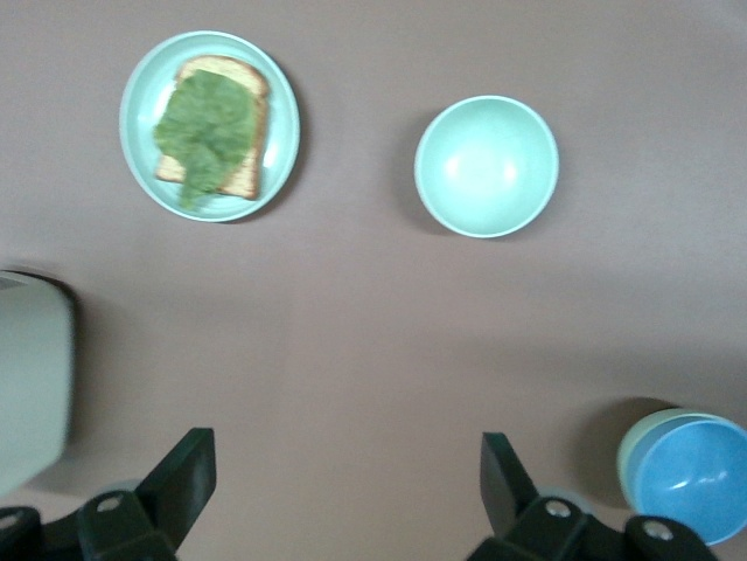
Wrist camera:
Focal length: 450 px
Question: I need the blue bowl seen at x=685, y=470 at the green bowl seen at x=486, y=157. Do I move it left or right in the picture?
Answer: Left

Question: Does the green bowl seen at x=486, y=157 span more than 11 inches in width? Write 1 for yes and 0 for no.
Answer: 0

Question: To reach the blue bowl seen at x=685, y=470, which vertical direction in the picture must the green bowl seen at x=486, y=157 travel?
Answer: Down

